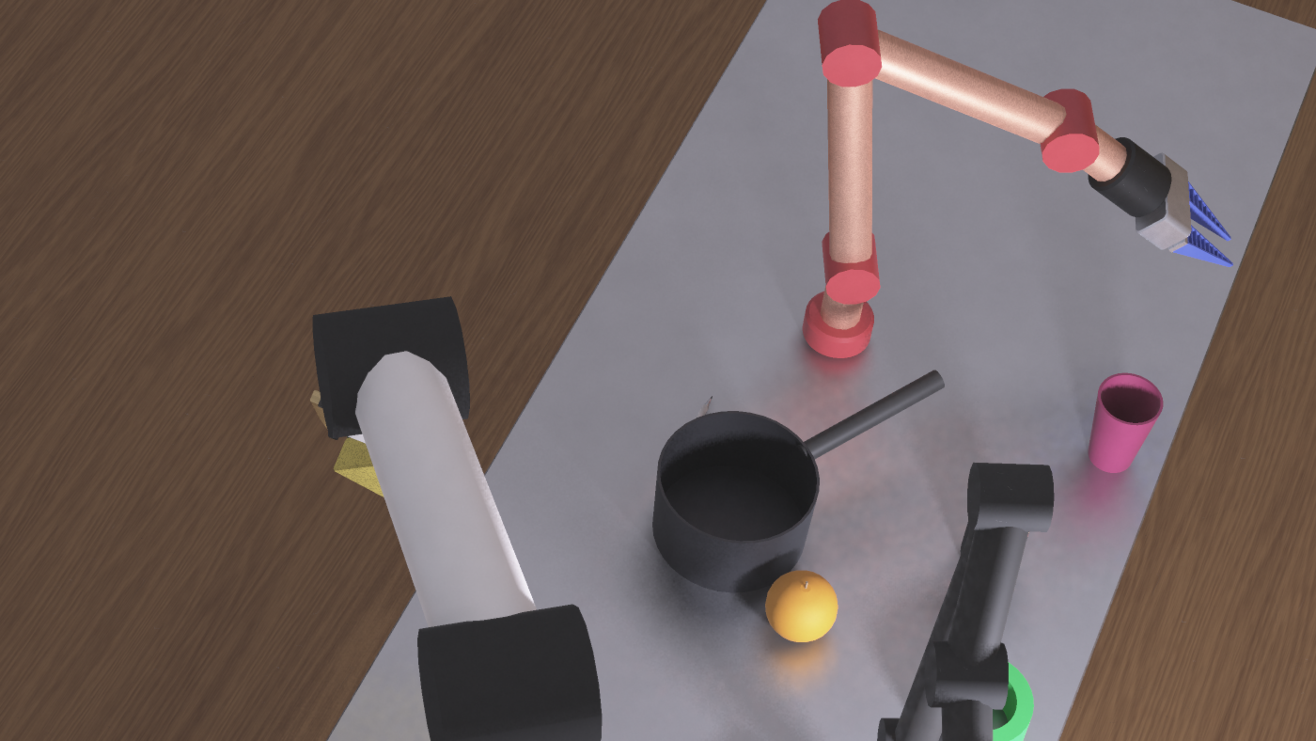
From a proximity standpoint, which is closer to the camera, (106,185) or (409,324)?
(409,324)

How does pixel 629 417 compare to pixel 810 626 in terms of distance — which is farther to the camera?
pixel 629 417

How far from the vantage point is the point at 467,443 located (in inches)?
80.94

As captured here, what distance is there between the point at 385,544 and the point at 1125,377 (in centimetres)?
132.9

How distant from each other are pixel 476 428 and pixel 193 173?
67.7 cm

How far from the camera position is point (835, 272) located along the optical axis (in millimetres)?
2846

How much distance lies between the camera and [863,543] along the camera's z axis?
2.797 meters

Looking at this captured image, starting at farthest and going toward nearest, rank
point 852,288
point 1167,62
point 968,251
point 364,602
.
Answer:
point 364,602, point 1167,62, point 968,251, point 852,288

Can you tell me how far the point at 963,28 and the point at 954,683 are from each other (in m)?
1.433

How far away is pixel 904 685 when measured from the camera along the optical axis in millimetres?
2691

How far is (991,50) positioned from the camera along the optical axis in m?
3.281

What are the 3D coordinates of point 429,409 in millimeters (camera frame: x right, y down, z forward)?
(-180, 31, 2063)

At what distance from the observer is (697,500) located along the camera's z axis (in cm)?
280.9

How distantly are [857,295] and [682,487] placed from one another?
288 millimetres

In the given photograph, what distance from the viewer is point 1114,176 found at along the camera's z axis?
2.760 m

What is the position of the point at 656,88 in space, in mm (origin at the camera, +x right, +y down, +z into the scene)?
(-2, -473, 4401)

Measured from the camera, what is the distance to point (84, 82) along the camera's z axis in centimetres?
430.4

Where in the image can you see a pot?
[750,491]
